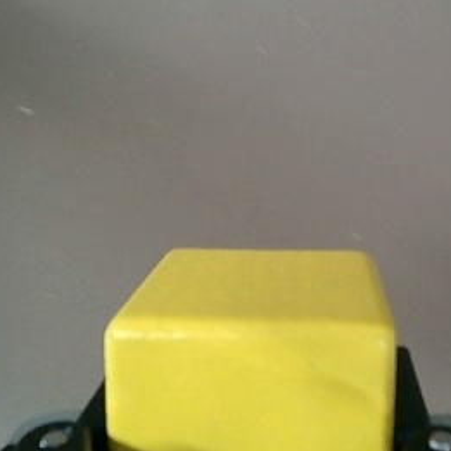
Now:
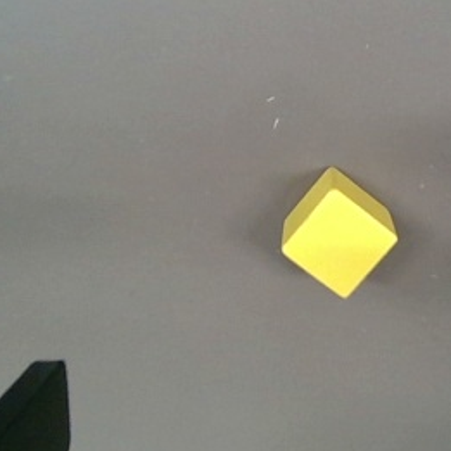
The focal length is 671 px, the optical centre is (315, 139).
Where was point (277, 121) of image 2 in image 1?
[351, 245]
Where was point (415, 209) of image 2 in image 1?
[435, 367]
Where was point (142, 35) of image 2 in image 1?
[272, 130]
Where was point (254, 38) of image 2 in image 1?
[361, 172]
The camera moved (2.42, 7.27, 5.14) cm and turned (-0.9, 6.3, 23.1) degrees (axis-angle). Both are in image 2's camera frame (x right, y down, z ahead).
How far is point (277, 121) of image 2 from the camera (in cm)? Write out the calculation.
Match in image 1: (351, 245)
Lens distortion: small
With the camera's turn undone = (351, 245) rotated by (0.9, -6.3, -23.1) degrees = (316, 226)
Parallax in y = 226 - 121 = 105 px
Pixels from centre = 226 - 139 = 87 px
Depth = (focal length * move down - pixels from centre * move ahead) / parallax = (671 * 7.27 - 87 * 5.14) / 105 = (4878.17 - 447.18) / 105 = 4430.99 / 105 = 42.2 cm
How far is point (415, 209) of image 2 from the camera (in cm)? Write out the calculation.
Match in image 1: (435, 367)
Lens distortion: small
With the camera's turn undone = (435, 367) rotated by (0.9, -6.3, -23.1) degrees = (437, 302)
Parallax in y = 302 - 209 = 93 px
Pixels from centre = 302 - 139 = 163 px
Depth = (focal length * move down - pixels from centre * move ahead) / parallax = (671 * 7.27 - 163 * 5.14) / 93 = (4878.17 - 837.82) / 93 = 4040.35 / 93 = 43.4 cm
